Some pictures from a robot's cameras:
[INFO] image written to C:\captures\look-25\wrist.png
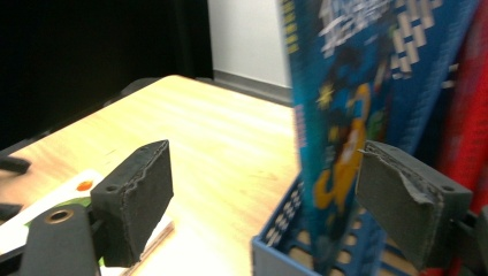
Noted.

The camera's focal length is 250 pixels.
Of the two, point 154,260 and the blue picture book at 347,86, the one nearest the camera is the blue picture book at 347,86.
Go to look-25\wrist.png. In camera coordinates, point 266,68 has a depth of 1705 mm.
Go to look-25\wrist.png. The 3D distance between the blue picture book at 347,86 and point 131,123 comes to 424 mm.
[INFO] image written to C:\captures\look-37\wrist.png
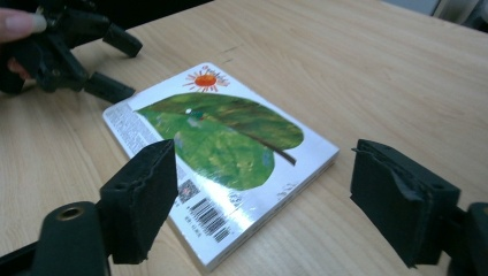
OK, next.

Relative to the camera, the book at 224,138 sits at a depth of 205 mm.
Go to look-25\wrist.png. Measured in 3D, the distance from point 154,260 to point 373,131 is 281 mm.
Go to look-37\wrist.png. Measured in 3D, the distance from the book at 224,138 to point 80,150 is 131 mm.
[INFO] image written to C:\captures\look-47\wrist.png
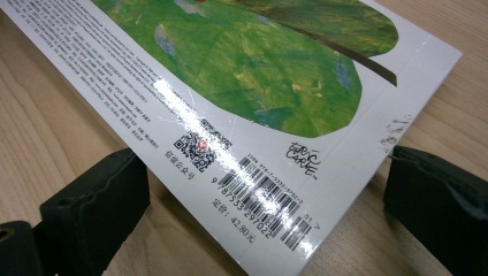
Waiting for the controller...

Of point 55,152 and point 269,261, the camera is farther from point 55,152.
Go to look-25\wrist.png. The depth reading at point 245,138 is 440 mm.
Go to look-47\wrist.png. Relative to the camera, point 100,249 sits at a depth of 60 mm.
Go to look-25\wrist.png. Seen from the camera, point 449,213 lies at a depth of 62 mm.
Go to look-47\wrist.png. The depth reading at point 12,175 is 107 mm.
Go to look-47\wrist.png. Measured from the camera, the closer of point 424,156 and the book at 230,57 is point 424,156.
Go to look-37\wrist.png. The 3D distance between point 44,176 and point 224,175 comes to 152 mm.
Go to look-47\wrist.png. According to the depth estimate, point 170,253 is 91 mm from the camera.
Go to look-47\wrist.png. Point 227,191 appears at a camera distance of 79 mm.
